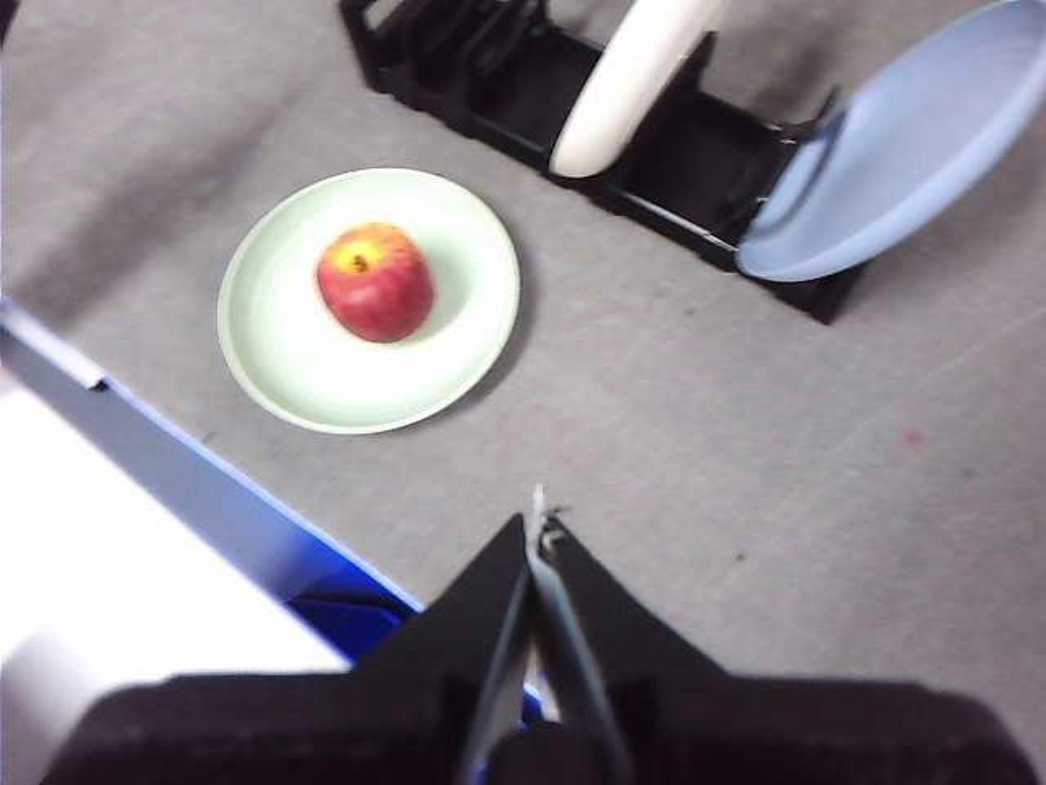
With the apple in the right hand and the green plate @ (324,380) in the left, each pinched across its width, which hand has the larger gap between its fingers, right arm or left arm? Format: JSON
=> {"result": "left arm"}
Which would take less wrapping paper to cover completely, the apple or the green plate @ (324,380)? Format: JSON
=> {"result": "the apple"}
